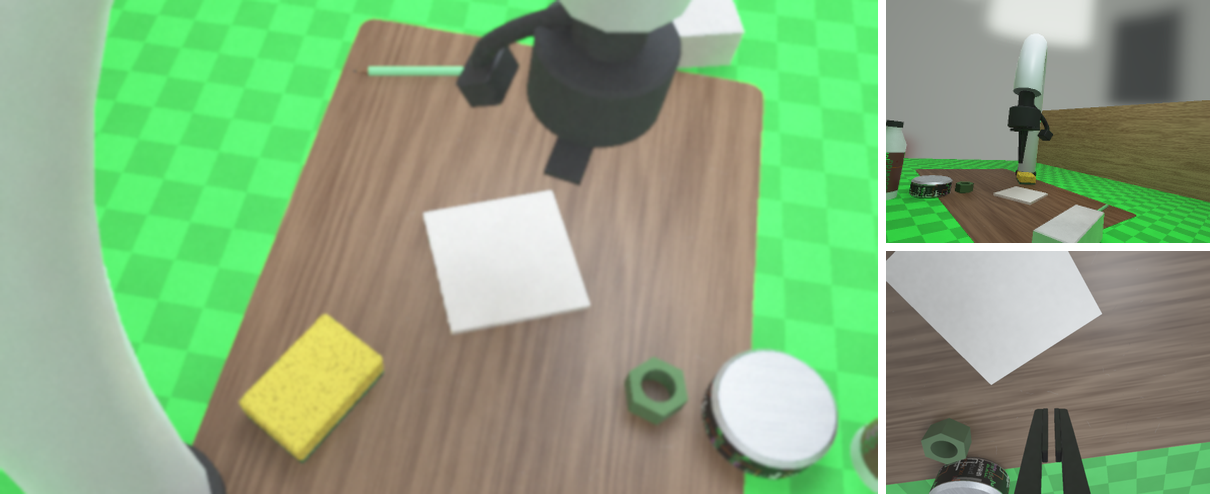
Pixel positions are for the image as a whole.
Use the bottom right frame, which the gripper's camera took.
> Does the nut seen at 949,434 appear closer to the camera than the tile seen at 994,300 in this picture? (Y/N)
N
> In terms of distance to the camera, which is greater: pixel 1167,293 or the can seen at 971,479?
the can seen at 971,479
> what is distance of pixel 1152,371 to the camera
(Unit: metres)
0.187 m
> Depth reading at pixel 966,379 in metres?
0.185 m
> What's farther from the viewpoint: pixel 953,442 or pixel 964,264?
pixel 953,442
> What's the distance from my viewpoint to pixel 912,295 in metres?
0.143 m
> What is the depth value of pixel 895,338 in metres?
0.164 m
